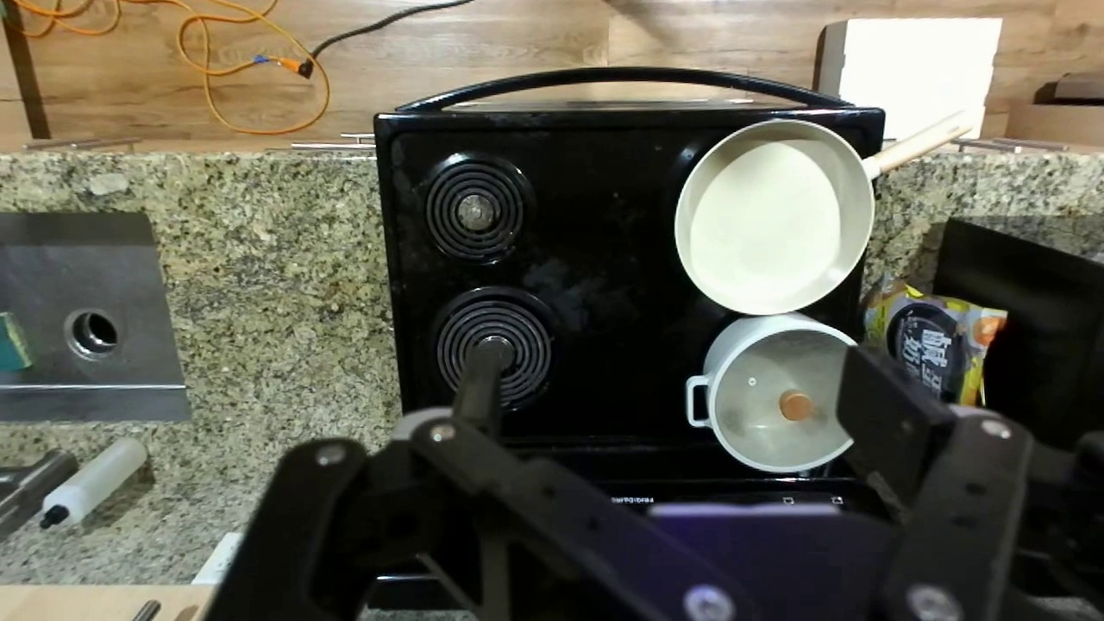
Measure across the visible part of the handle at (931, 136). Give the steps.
True size ~ 15.5 cm
Endpoints: (865, 169), (970, 118)
Size in the image = sqrt((970 - 865)**2 + (169 - 118)**2) = 117 px
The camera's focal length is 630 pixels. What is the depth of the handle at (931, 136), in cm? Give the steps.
Distance from the camera = focal length * true size / size in the image = 630 * 15.5 / 117 = 83.5 cm
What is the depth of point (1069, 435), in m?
0.79
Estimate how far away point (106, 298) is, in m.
1.21
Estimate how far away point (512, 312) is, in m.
1.01
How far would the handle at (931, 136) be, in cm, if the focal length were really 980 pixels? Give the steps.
Distance from the camera = focal length * true size / size in the image = 980 * 15.5 / 117 = 129.8 cm
